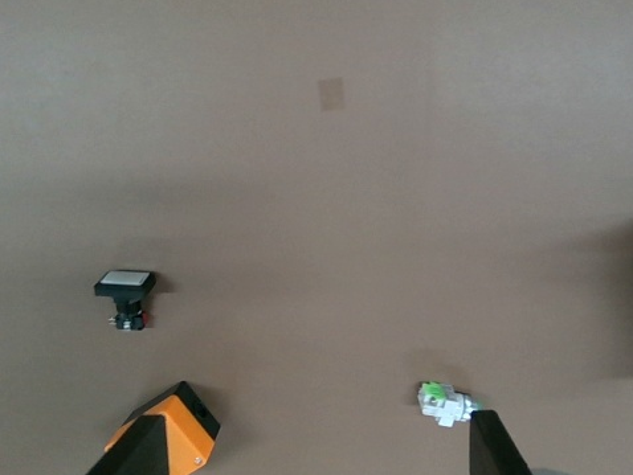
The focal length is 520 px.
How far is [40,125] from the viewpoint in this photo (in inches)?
20.59

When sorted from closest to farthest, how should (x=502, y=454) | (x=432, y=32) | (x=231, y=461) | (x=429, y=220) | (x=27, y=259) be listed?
(x=502, y=454) < (x=432, y=32) < (x=429, y=220) < (x=27, y=259) < (x=231, y=461)

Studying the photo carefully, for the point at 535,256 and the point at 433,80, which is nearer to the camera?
the point at 433,80

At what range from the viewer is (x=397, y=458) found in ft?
1.923

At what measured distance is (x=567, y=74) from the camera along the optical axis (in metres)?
0.481

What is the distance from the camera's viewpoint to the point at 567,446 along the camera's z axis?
571 millimetres

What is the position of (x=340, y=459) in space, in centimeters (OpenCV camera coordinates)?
(2.9, 25.6, 59.1)

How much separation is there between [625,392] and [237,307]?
44.2 cm

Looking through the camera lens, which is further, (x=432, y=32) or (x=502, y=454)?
(x=432, y=32)

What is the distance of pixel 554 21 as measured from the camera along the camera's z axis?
18.52 inches

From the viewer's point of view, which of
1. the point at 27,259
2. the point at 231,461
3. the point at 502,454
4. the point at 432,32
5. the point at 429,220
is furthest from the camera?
the point at 231,461

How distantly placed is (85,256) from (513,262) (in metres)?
0.448

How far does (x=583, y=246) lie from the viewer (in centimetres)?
51.8

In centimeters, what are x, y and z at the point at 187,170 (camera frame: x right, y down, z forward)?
(-12.9, -6.8, 52.5)

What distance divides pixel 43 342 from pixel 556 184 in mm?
571

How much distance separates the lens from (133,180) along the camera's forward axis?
0.531 m

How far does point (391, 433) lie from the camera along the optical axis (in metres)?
0.580

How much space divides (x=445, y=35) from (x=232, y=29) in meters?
0.203

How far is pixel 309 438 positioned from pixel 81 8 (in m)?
0.502

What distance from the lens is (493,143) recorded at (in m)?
0.500

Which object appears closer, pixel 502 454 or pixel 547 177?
pixel 502 454

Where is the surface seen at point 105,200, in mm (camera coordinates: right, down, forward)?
(-214, -38, 537)

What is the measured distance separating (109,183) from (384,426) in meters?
0.396
